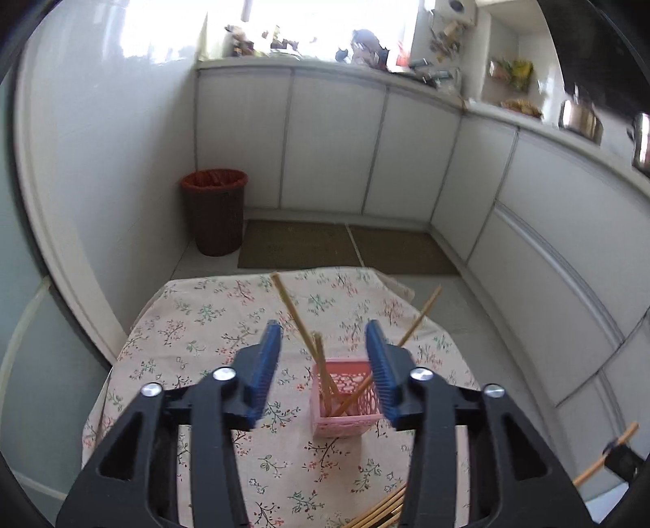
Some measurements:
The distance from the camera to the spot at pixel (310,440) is 27 cm.
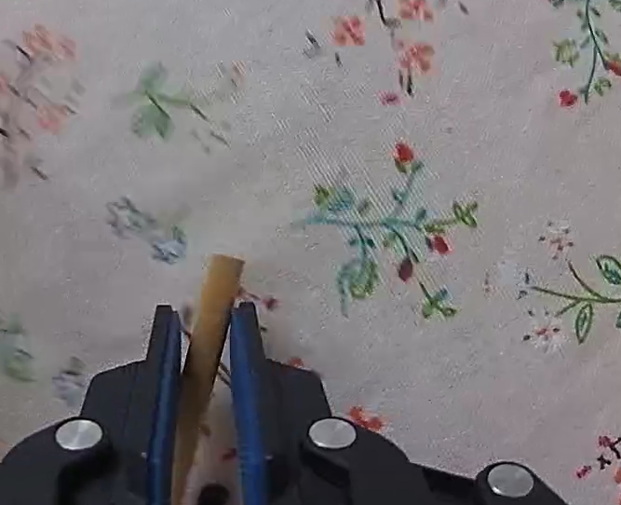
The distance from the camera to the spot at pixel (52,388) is 14 cm.
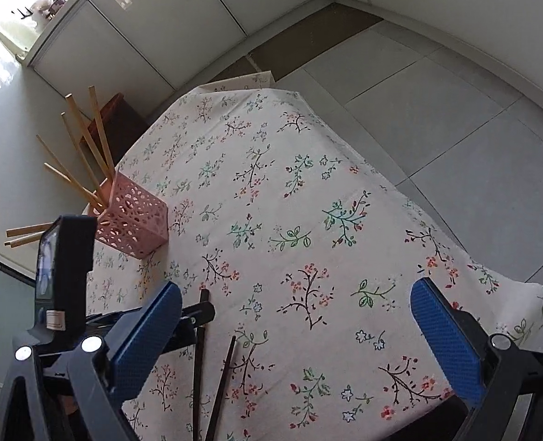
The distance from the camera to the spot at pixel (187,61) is 106 cm.
